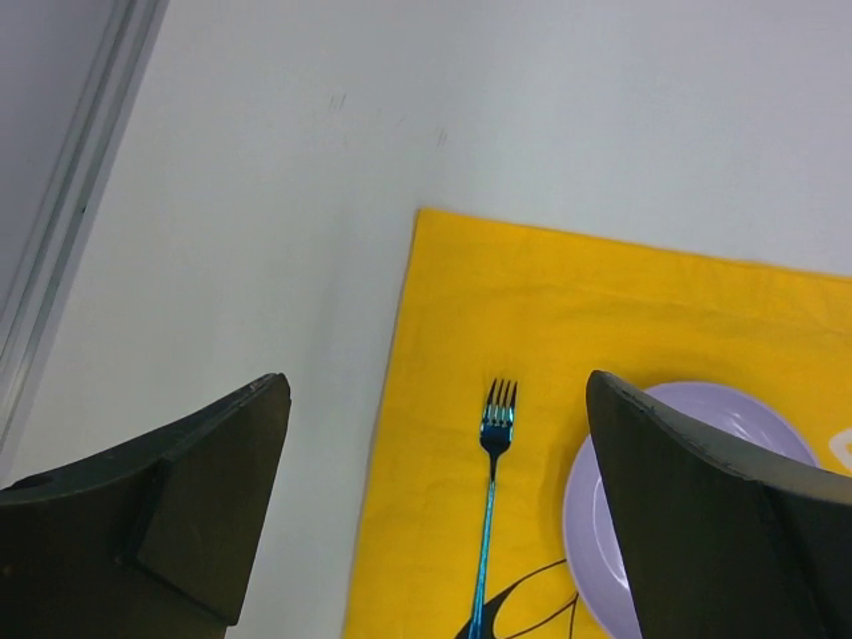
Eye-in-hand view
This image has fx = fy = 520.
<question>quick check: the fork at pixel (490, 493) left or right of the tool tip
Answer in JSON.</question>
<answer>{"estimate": "right"}</answer>
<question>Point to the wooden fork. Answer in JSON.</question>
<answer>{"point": null}</answer>
